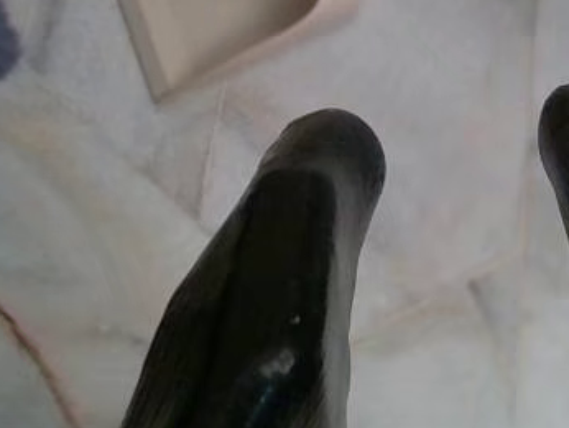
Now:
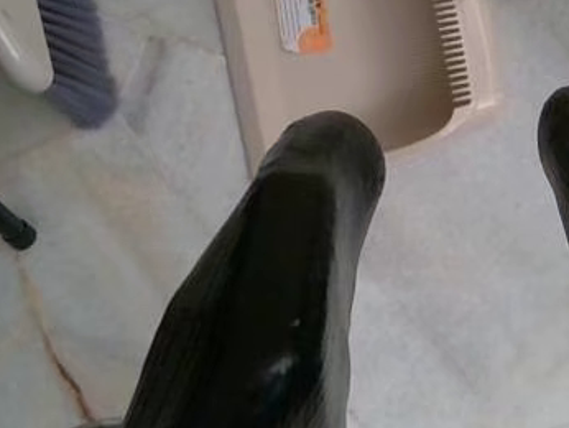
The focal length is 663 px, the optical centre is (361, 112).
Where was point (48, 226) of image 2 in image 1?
out of view
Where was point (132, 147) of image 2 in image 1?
[38, 88]
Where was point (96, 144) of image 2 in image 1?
[3, 90]
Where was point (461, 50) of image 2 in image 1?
out of view
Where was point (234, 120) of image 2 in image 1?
[131, 50]
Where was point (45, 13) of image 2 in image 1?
out of view
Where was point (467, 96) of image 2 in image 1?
out of view
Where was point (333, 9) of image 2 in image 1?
out of view
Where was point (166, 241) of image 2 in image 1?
[82, 167]
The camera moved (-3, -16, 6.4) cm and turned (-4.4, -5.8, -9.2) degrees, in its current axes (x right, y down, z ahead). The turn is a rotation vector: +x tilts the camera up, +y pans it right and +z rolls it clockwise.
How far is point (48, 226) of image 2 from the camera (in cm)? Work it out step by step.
In image 1: out of view, so can't triangulate
Depth ~ 62.6 cm
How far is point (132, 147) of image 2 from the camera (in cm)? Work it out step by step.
In image 1: (38, 88)
Lens distortion: small
With the camera's turn undone = (38, 88) rotated by (4.4, 5.8, 9.2) degrees = (126, -5)
Disparity in y = -5 - 147 = -152 px
Pixels from centre = -5 - 112 = -117 px
Depth = (focal length * move down - pixels from centre * move ahead) / disparity = (663 * (-16) - (-117) * 6.4) / (-152) = (-10608 - (-748.8)) / (-152) = -9859.2 / (-152) = 64.9 cm
